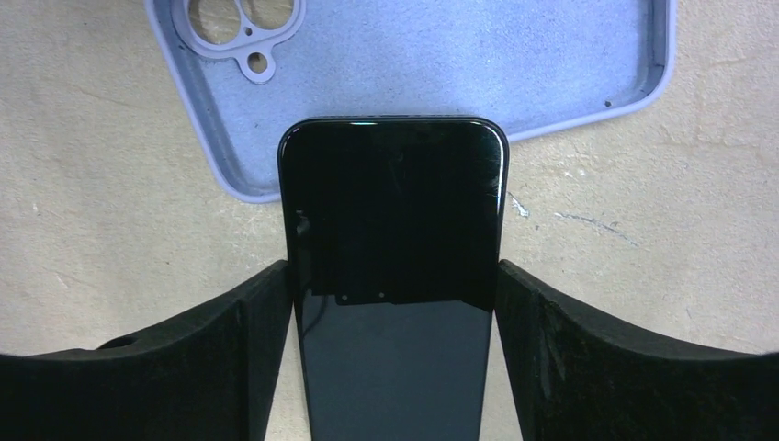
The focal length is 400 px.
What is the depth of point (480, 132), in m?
0.12
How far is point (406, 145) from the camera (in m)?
0.12
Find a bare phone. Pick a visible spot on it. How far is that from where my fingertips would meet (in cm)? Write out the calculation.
Where the fingertips would meet: pixel (392, 268), depth ≈ 15.0 cm
Bare phone: pixel (393, 181), depth ≈ 12.4 cm
Ahead = object depth - fingertip depth = 12.4 - 15.0 = -2.6 cm
Right of the fingertips ≈ 0.1 cm
Down from the fingertips ≈ -2.9 cm
Distance = sqrt(ahead^2 + right^2 + down^2) = sqrt((-2.6)^2 + 0.1^2 + (-2.9)^2) = 3.9 cm
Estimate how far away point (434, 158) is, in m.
0.12
